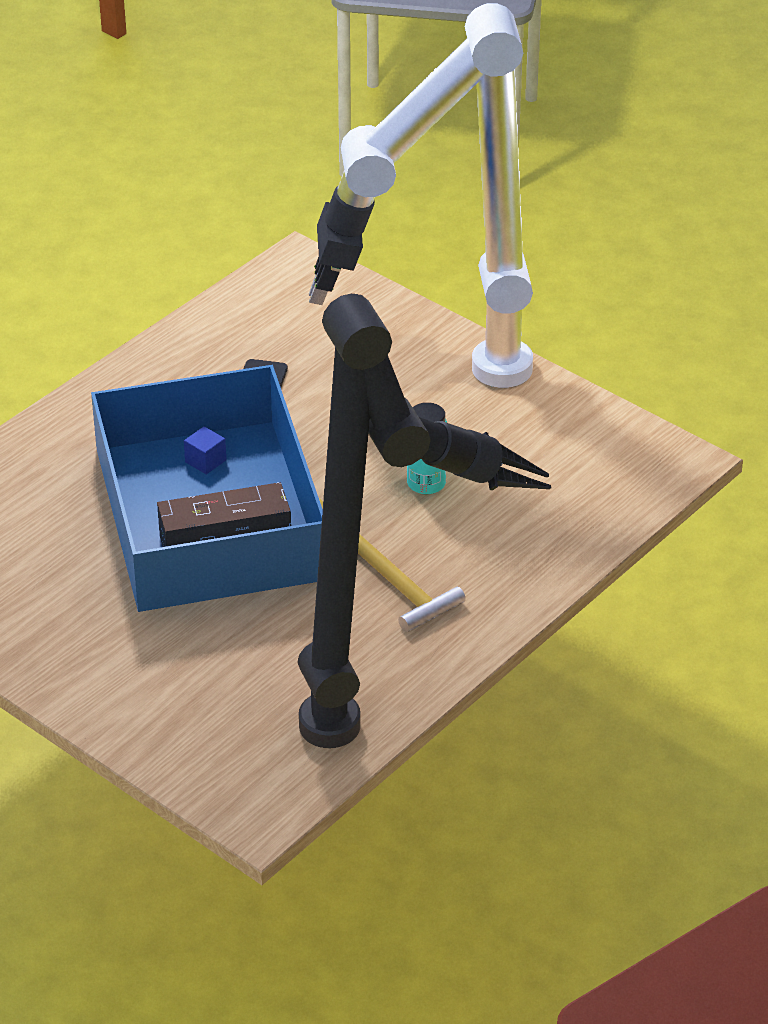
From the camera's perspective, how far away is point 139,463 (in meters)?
4.294

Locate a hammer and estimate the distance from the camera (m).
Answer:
[409,589], 4.039 m

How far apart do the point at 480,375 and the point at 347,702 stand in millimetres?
837

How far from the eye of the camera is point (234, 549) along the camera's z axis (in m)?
3.999

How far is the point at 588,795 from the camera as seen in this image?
4.559 metres

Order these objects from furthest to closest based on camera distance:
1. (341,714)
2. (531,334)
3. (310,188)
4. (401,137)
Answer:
(310,188), (531,334), (401,137), (341,714)

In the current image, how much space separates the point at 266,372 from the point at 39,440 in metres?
0.395

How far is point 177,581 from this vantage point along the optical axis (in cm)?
401.4

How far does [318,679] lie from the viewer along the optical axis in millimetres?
3735

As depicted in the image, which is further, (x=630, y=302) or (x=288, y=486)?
(x=630, y=302)

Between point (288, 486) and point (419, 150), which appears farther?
point (419, 150)

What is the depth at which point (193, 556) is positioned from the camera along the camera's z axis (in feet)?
13.084

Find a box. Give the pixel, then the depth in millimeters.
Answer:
(223, 514), 4090 millimeters

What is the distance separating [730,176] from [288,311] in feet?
5.646

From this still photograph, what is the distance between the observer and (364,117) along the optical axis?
6160 millimetres

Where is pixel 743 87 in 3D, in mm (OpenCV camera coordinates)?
(856, -1011, 6256)

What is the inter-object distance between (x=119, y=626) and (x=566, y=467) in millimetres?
795

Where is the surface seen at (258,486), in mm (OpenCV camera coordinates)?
(-198, -40, 4142)

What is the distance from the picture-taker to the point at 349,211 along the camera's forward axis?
4.176 meters
